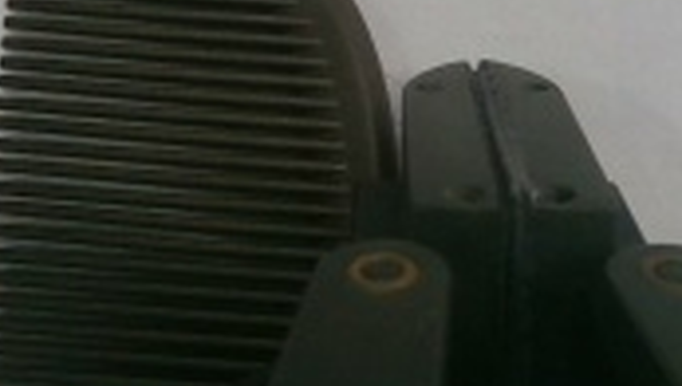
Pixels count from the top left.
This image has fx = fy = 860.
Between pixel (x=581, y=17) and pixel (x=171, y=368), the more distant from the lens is pixel (x=581, y=17).
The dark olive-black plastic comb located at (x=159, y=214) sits 0.110 meters from the camera.
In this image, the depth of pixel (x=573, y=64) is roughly 0.114 meters.
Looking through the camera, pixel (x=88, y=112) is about 0.112 meters away.
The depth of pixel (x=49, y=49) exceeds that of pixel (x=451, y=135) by 0.028 meters.
